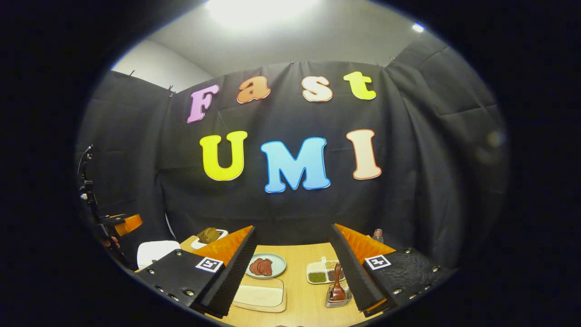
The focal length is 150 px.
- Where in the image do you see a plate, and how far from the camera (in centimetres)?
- (x=267, y=265), 48.8 cm
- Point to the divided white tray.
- (x=324, y=271)
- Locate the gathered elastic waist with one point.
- Gathered elastic waist not found.
